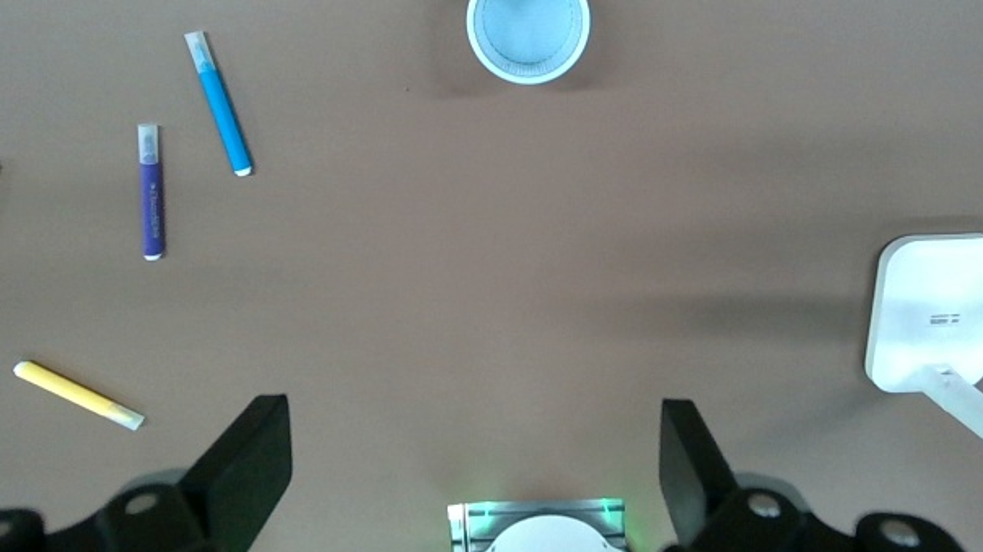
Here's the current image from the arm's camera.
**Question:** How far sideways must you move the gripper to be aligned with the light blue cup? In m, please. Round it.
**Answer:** 0.02 meters to the right

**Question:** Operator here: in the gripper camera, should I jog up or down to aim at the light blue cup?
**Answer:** Up

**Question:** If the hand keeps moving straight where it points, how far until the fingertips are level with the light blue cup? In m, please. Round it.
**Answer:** 0.40 meters

